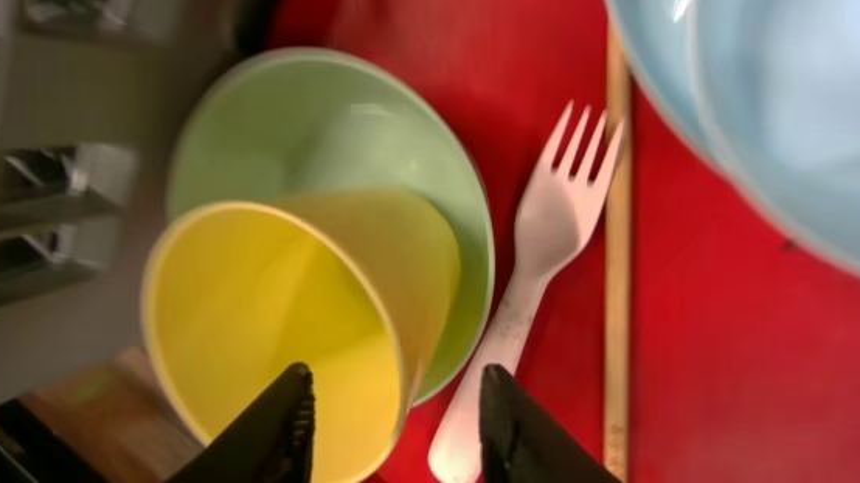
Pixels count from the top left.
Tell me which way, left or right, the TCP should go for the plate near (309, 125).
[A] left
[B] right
[A]
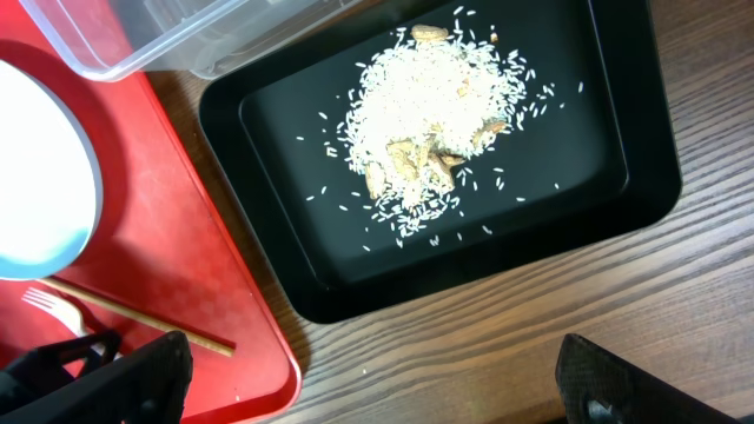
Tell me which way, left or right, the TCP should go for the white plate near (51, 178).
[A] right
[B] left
[B]
